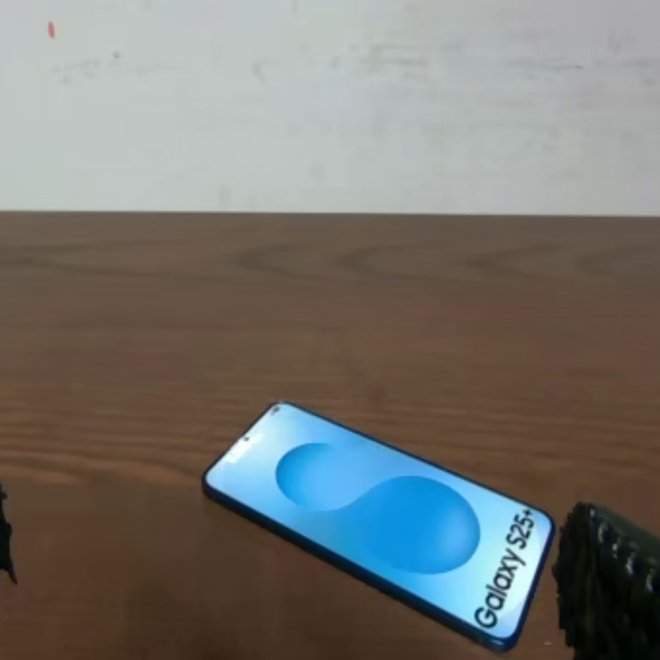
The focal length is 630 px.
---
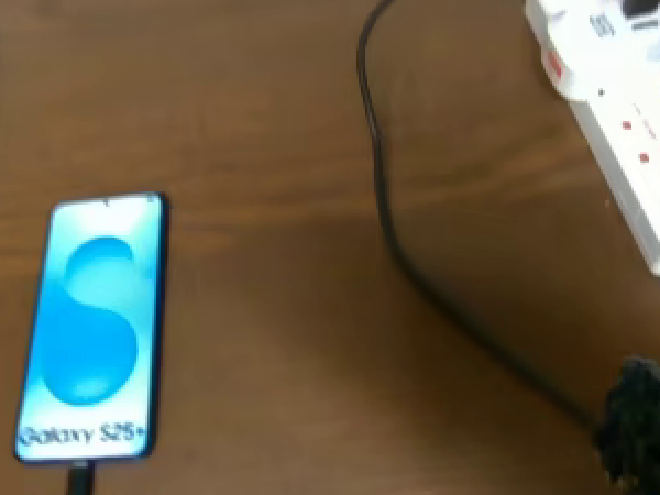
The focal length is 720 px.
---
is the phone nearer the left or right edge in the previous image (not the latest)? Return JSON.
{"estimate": "right"}

